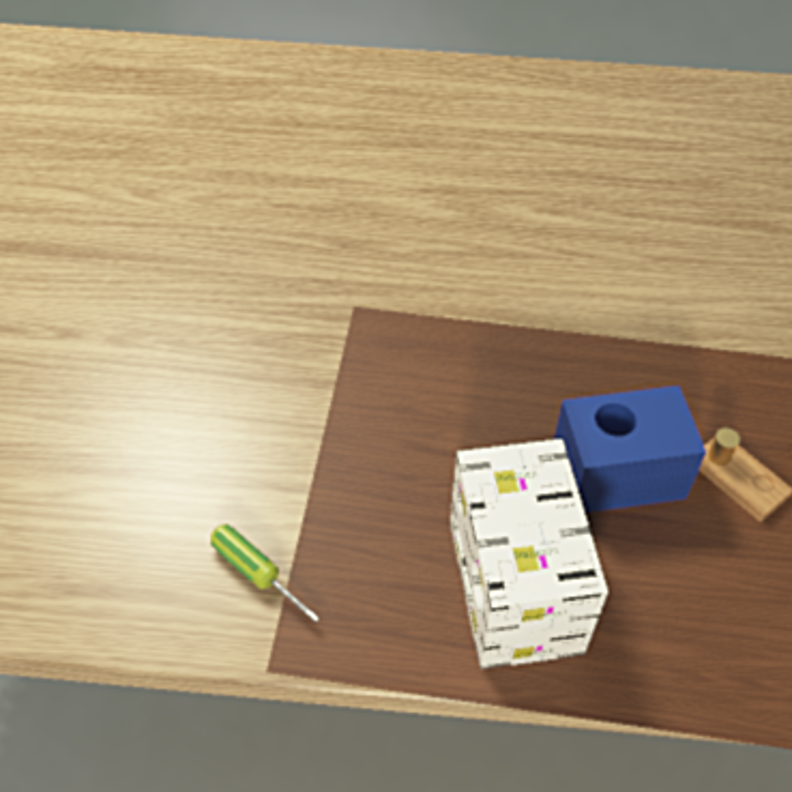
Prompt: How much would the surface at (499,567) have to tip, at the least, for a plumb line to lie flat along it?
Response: 90°

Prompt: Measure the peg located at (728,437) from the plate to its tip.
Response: 26 mm

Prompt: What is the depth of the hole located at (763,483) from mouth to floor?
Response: 4 mm

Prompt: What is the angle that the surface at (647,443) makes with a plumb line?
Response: 90°

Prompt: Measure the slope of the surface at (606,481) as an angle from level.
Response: 90°

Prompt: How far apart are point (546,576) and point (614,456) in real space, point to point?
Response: 137 mm

